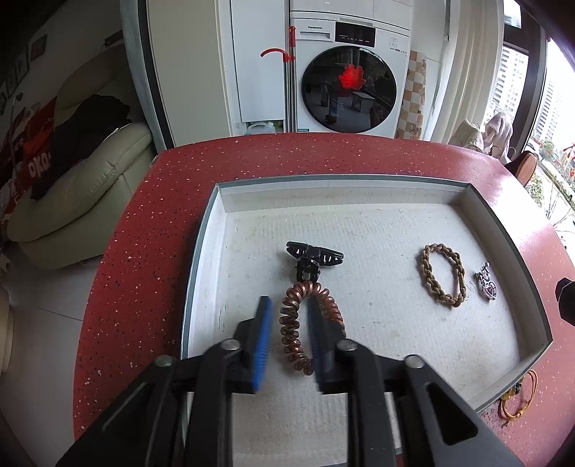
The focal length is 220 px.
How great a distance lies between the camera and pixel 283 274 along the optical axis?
0.548 feet

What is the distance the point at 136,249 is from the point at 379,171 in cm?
30.1

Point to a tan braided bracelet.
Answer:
[441, 274]

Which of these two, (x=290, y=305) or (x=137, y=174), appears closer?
(x=290, y=305)

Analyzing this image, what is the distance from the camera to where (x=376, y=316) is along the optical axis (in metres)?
0.14

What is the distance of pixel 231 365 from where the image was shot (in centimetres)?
7.1

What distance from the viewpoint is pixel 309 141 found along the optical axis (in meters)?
0.32

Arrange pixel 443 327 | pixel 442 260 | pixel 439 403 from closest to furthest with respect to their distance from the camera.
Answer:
pixel 439 403 < pixel 443 327 < pixel 442 260

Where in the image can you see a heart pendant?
(487, 285)

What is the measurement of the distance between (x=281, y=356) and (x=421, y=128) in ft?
4.76

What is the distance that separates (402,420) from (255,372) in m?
0.05

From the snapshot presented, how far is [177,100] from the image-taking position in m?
0.63

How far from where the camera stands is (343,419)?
101 mm

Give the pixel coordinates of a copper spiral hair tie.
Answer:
[304, 323]

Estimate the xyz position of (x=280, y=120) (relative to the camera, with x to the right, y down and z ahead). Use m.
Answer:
(-0.049, -0.664, 1.043)

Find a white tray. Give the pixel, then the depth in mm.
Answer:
(206, 251), 155 mm

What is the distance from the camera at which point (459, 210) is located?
0.21 m

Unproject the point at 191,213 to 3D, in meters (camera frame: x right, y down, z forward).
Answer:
(-0.106, -0.034, 0.220)

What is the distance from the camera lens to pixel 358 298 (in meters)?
0.15

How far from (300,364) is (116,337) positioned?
6.07 inches

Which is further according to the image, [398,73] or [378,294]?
[398,73]

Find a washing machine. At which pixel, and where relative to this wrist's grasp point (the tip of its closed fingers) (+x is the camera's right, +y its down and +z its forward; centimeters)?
[350, 79], offset (29.2, -83.9, 68.9)
